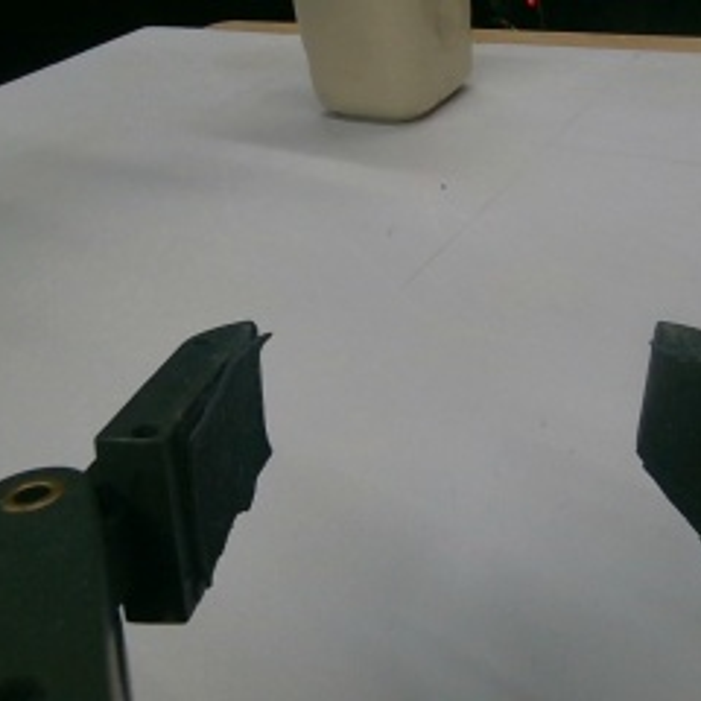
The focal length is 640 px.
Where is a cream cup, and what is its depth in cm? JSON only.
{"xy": [387, 54], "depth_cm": 33.3}
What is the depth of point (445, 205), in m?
0.286
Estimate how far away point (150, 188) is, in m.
0.346
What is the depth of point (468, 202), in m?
0.286
